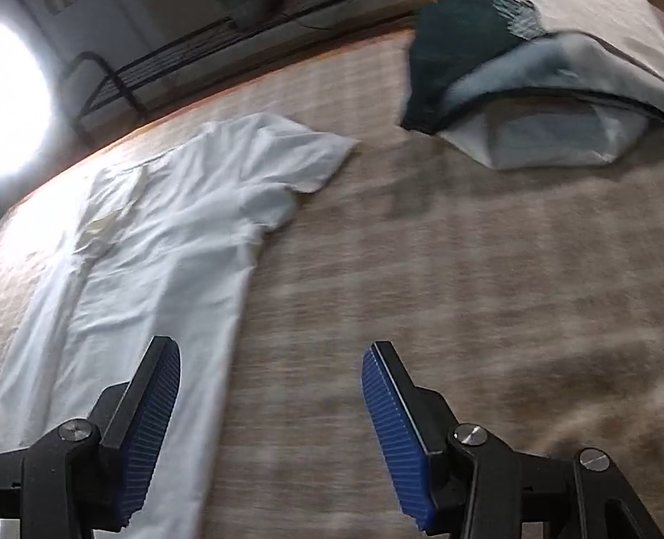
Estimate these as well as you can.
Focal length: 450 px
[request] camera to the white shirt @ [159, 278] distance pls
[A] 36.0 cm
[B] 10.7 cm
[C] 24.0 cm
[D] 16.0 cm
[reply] A
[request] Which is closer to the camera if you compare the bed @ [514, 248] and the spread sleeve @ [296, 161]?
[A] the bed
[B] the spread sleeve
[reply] A
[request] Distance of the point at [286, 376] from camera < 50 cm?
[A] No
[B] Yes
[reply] B
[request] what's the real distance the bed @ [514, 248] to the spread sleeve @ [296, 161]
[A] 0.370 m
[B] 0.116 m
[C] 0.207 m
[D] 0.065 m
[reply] C
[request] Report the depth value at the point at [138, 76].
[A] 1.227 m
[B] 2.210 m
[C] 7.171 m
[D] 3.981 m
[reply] A
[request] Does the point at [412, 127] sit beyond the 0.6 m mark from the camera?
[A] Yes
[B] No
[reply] B
